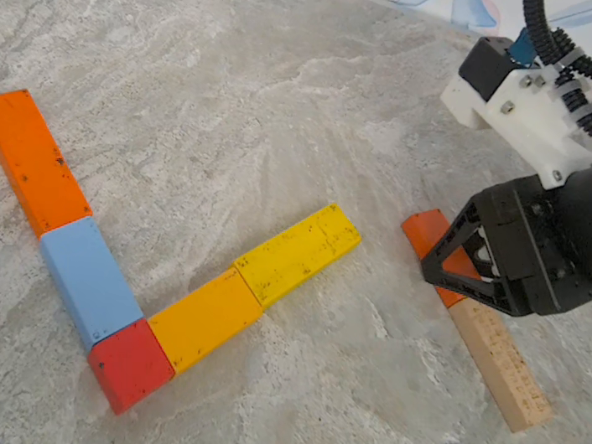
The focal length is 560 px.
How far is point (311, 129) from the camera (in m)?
0.424
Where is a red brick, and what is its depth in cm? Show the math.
Position in the image: (131, 365)
Edge pixels: (100, 383), (161, 348)
Size in the image = √((161 - 100)² + (383 - 348)²) = 70 px
Real size ≈ 3.2 cm
Depth = focal length × real size / size in the image = 560 × 3.2 / 70 = 25.6 cm
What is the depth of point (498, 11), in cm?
62.0
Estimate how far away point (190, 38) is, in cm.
43.4
